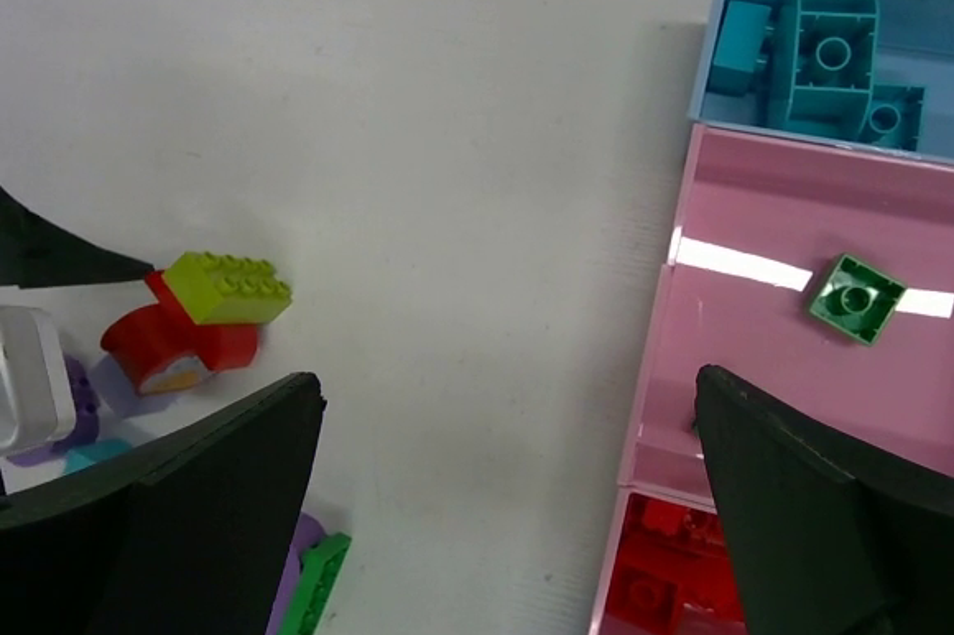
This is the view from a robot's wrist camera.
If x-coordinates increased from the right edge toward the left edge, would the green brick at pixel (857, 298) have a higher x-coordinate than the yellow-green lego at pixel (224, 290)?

no

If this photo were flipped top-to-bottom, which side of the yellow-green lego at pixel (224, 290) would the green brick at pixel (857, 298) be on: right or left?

right

